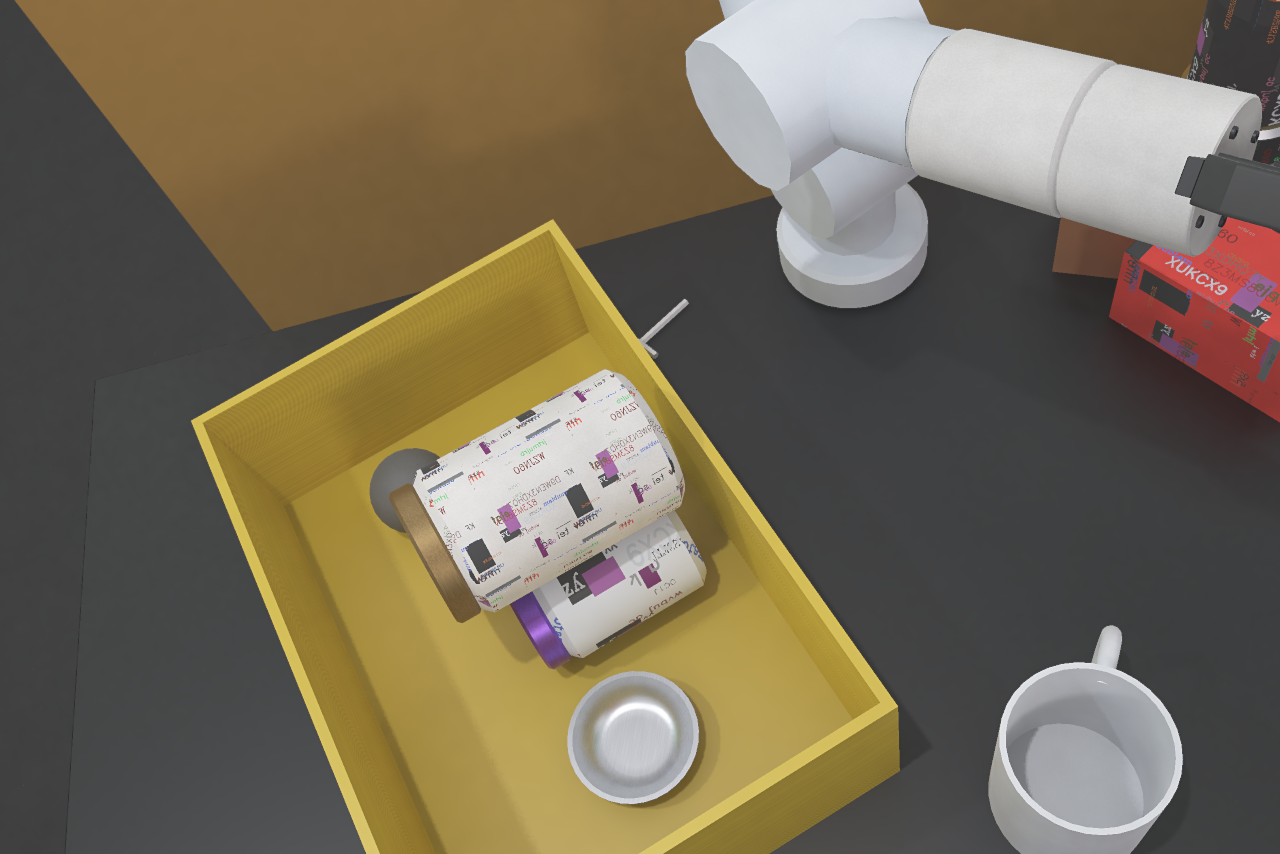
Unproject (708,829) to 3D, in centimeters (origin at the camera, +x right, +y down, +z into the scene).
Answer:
(3.3, 19.3, 58.8)

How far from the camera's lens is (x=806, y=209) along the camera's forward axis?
2.598 feet

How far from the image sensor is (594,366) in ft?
2.857

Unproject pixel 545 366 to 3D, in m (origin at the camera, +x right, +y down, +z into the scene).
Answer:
(-0.068, -0.043, 0.879)

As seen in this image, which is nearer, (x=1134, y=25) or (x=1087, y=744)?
(x=1087, y=744)

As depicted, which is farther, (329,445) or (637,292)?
(637,292)

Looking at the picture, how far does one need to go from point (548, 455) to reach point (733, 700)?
0.650 feet

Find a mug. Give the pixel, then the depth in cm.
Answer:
(1083,759), 67.6 cm

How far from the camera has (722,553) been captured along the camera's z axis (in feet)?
2.558

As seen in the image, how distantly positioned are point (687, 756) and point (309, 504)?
329 millimetres

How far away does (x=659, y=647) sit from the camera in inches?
29.77

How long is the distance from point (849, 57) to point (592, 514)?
26.7 cm

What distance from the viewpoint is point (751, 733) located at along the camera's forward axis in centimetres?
71.9

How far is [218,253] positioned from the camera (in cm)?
130.1

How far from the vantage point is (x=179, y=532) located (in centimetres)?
87.0

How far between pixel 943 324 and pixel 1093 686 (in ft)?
0.962

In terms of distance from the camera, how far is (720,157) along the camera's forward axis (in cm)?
131.9

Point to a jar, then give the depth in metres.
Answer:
[611,591], 0.712 metres

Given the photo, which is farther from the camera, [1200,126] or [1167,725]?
[1167,725]
